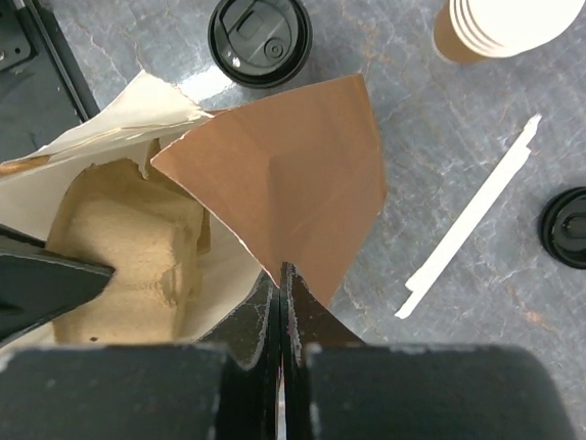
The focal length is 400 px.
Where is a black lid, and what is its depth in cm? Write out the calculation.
Location: (260, 26)
Endpoints: (209, 34), (311, 34)
Apparent span = 311 - 209 = 102 px
True span ~ 8.8 cm
Distance = focal length * true span / apparent span = 400 * 8.8 / 102 = 34.5 cm
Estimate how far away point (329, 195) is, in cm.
20.4
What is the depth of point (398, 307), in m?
0.474
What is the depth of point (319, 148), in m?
0.197
